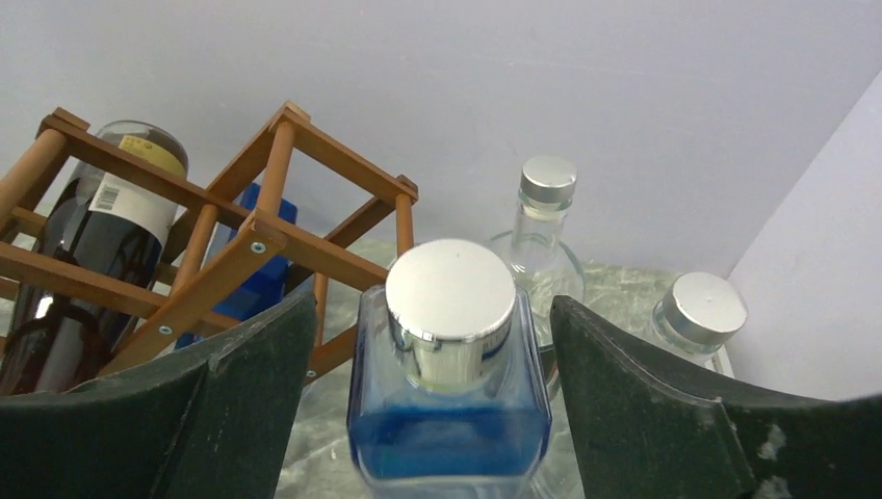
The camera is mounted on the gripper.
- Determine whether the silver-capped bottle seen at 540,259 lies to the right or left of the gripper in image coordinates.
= right
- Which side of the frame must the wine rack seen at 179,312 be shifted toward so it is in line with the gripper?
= right
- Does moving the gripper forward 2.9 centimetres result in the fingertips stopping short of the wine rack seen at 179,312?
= yes
